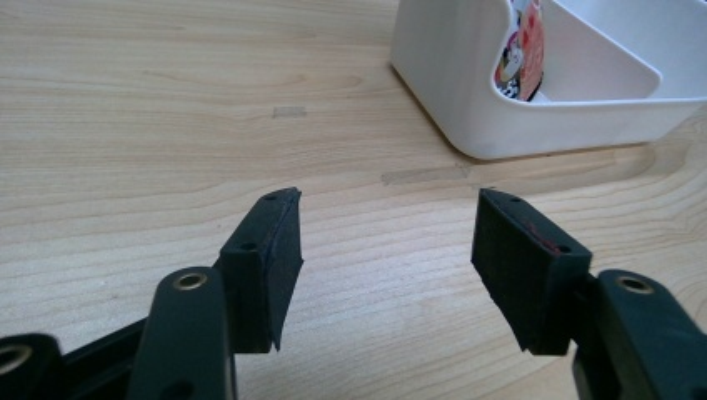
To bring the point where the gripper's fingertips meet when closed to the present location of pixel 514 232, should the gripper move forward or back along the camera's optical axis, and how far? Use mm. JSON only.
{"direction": "back", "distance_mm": 31}

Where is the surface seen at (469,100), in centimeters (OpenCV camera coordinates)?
(6.5, -5.6, 20.3)

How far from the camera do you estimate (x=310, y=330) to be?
13.9 centimetres

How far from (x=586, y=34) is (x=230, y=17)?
27.1 cm

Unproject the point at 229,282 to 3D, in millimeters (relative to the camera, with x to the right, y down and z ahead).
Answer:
(-25, 16, 71)

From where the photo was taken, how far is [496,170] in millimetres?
234

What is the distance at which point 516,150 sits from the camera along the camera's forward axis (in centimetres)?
22.8

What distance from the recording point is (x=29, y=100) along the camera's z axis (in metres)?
0.179

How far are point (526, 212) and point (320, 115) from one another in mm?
164

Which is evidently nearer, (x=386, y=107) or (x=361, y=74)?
(x=386, y=107)

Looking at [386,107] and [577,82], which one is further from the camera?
[577,82]

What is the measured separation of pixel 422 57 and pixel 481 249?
0.579 ft

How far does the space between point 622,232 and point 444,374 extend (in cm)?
16.4

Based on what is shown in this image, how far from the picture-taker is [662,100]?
0.236 meters

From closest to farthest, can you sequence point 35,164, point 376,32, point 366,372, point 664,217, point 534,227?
1. point 534,227
2. point 366,372
3. point 35,164
4. point 664,217
5. point 376,32

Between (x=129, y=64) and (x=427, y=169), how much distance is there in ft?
0.624

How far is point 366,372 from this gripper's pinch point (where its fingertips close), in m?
0.060

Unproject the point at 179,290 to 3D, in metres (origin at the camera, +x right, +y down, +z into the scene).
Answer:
(-0.031, 0.016, 0.063)

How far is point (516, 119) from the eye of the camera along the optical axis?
0.198m

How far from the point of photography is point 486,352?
150mm

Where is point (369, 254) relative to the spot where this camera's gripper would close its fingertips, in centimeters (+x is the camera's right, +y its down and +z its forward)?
(-0.2, 1.7, 5.5)

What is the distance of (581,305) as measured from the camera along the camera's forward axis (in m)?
0.069

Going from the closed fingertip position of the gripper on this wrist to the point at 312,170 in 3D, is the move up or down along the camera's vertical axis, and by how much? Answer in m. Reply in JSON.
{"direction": "up", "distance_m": 0.023}

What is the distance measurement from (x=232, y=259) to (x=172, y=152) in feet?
0.437

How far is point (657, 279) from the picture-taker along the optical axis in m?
0.203

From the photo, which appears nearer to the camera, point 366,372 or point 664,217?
point 366,372

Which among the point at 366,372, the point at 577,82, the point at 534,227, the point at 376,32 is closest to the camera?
the point at 534,227
